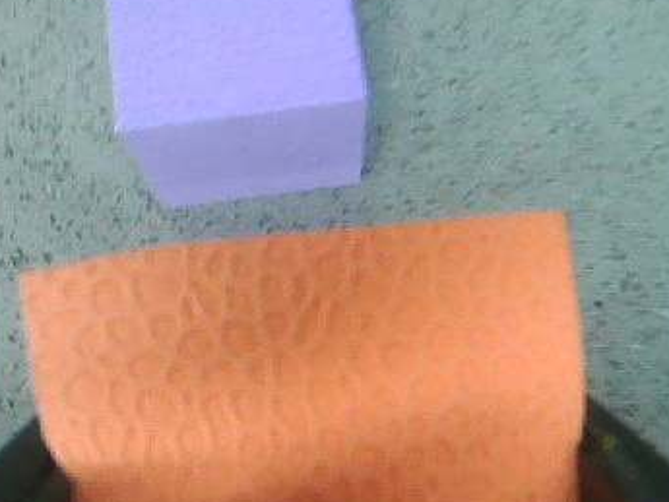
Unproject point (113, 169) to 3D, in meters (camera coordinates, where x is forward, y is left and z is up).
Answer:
(0.283, 0.066, 0.024)

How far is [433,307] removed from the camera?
0.345ft

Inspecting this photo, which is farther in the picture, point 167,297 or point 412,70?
point 412,70

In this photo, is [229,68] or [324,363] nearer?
[324,363]

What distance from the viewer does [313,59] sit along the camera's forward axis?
226 millimetres

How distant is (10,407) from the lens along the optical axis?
0.865 feet

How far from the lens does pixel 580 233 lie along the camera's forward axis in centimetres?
27.6

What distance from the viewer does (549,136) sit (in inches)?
11.19

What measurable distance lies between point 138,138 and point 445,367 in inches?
5.57

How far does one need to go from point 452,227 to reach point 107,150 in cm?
19.8

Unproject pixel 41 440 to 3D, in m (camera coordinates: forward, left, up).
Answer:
(0.103, 0.032, -0.021)

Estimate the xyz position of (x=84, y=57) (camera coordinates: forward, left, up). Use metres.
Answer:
(0.294, 0.078, 0.060)

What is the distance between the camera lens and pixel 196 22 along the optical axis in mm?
230

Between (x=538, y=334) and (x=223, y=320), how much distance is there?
0.113 ft

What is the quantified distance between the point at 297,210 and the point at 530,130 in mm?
74

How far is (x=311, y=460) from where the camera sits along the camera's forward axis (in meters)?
0.10

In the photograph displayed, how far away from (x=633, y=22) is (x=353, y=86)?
0.12m

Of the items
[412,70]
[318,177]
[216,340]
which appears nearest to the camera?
[216,340]

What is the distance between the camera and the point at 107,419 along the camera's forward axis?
10.0cm

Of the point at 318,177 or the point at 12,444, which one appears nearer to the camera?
the point at 12,444

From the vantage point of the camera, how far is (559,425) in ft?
0.34

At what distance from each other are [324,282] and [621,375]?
18.2cm

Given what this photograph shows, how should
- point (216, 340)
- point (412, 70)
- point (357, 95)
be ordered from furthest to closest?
1. point (412, 70)
2. point (357, 95)
3. point (216, 340)
